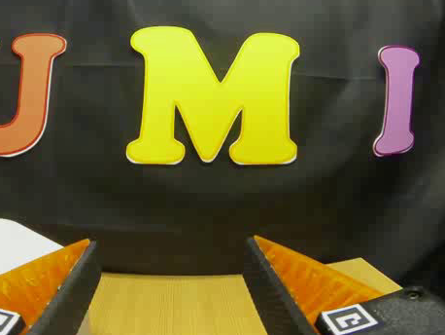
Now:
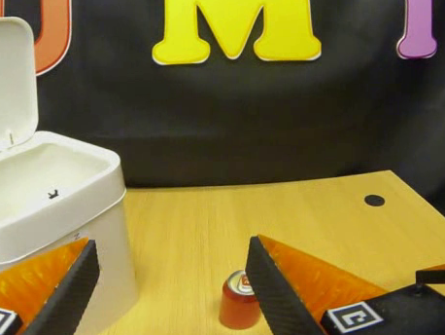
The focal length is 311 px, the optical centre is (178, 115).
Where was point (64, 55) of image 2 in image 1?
[38, 140]
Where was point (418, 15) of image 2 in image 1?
[397, 110]
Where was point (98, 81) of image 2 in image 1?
[68, 170]
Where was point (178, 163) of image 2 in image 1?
[144, 257]
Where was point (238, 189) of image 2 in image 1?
[204, 284]
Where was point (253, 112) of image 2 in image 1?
[223, 212]
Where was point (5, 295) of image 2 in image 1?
on the gripper
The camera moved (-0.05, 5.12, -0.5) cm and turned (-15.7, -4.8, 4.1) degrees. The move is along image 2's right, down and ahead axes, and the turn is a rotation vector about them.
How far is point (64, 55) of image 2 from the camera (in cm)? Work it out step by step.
In image 1: (38, 140)
Lens distortion: too large to triangulate
Depth ≈ 60.2 cm
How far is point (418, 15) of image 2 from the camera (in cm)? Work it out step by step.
In image 1: (397, 110)
Lens distortion: too large to triangulate
Depth ≈ 53.1 cm
